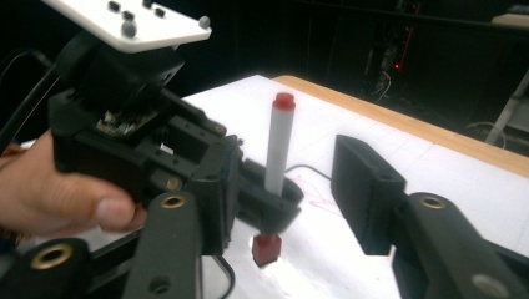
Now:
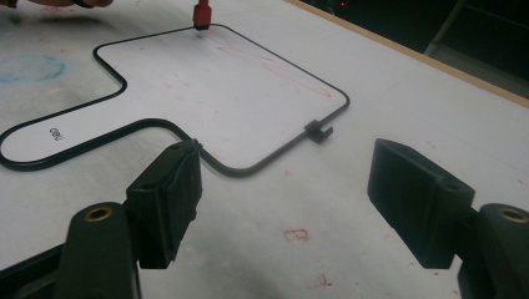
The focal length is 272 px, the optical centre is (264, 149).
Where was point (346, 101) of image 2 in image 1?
hidden
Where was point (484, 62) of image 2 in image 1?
out of view
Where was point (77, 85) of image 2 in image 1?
hidden
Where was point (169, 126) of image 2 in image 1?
out of view
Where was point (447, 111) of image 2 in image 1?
out of view
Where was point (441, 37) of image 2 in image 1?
[522, 92]
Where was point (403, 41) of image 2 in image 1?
[474, 98]
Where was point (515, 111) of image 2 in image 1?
out of view
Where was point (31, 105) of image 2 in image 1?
out of view
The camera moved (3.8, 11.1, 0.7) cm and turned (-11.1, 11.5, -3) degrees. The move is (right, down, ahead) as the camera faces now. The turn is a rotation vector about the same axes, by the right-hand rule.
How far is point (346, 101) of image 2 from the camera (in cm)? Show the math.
In image 1: hidden, so can't triangulate
Estimated depth ≈ 26.0 cm
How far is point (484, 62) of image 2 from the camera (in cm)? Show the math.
In image 1: out of view, so can't triangulate
Estimated depth ≈ 134.7 cm
